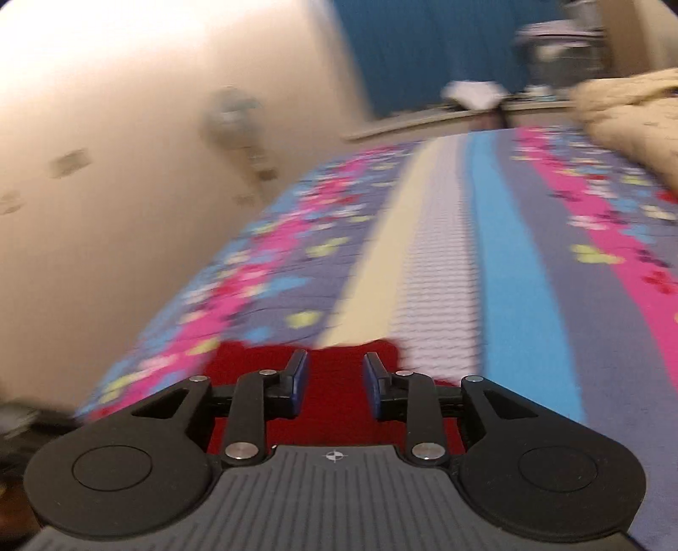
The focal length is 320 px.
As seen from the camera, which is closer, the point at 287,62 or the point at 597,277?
the point at 597,277

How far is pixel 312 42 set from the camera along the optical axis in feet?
5.11

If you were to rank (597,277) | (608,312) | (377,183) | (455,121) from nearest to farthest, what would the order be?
(608,312) < (597,277) < (377,183) < (455,121)

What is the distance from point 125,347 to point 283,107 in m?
1.70

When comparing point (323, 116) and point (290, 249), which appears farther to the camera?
point (323, 116)

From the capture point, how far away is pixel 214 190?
1.83 m

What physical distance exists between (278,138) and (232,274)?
1591 millimetres

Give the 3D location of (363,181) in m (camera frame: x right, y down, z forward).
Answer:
(0.093, -0.340, 1.008)

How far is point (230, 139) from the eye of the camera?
69.53 inches

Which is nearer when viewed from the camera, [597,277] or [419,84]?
[597,277]

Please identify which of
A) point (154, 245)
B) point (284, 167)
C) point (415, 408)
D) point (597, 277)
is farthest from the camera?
point (284, 167)

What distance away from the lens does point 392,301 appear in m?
0.43

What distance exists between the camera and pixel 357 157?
4.470 feet

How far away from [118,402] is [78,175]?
3.923 feet

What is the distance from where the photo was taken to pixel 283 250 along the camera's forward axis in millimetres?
725

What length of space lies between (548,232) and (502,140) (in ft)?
2.56

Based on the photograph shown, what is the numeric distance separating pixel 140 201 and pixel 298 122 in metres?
1.12

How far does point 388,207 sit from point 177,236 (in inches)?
50.42

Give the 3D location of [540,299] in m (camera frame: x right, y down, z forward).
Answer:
(0.253, 0.018, 0.333)

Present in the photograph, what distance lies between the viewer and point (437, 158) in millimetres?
1000

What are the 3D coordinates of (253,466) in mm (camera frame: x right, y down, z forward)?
(-16, 35, 53)

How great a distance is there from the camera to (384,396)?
91mm

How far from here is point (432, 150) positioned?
1113mm
